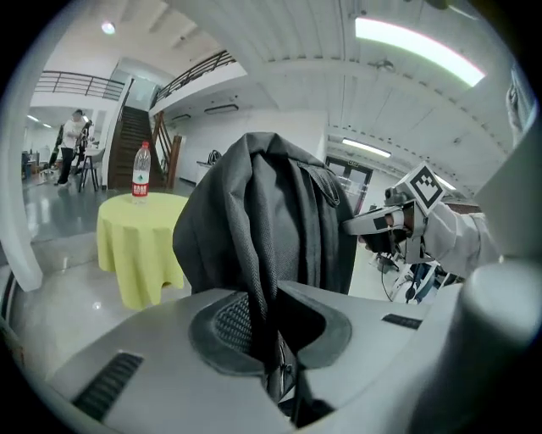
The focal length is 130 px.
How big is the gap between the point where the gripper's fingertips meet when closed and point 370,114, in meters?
3.244

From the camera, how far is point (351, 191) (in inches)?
169.34

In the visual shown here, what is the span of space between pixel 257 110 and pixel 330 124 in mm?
1935

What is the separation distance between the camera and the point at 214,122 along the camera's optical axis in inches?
133.24

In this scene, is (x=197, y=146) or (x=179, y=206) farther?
(x=197, y=146)

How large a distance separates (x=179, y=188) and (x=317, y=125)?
3.652 metres

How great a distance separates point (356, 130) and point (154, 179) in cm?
517.6

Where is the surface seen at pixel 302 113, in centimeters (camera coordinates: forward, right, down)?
(234.1, 75.4, -231.6)

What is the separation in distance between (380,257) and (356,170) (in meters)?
3.211

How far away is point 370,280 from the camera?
69.15 inches

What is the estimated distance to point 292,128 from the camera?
2.498 metres

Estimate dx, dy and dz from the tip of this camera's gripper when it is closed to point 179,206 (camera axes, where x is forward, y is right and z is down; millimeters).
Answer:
(557, -542, -115)

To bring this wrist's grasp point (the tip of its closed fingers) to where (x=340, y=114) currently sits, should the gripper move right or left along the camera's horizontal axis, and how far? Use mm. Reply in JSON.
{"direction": "right", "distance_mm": 1550}

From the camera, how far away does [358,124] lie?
2163 mm

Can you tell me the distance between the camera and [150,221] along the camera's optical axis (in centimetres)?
41.3

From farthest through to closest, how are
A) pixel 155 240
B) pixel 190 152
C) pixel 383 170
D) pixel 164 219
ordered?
pixel 190 152
pixel 383 170
pixel 164 219
pixel 155 240

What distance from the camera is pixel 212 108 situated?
2600mm

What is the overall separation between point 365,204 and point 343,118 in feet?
10.447

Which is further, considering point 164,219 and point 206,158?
point 206,158

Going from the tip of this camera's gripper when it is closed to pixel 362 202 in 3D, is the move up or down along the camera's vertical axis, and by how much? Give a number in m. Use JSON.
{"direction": "up", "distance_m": 0.598}

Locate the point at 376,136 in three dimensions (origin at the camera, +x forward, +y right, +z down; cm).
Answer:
(225.7, 262.9, -197.8)

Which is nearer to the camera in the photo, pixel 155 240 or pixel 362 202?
pixel 155 240

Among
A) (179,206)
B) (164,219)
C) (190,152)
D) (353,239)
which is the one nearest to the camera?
(353,239)

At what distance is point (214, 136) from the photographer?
3446mm

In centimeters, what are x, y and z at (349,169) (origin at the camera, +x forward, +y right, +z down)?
(418.9, 303.0, -179.9)

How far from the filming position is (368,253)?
9.691 ft

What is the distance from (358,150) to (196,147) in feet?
17.841
